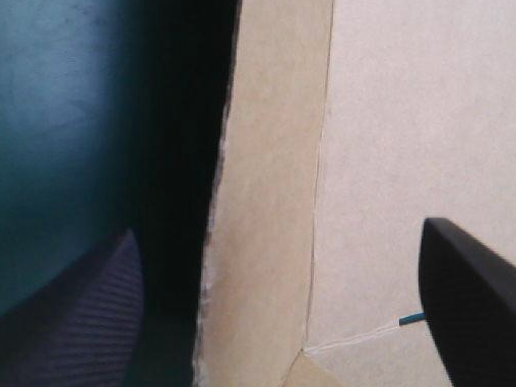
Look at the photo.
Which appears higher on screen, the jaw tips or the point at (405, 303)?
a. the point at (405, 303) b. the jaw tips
b. the jaw tips

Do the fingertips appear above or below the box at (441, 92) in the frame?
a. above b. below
b. below

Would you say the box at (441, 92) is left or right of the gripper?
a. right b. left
a. right

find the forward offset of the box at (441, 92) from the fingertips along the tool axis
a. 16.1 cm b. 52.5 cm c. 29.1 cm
a. 16.1 cm

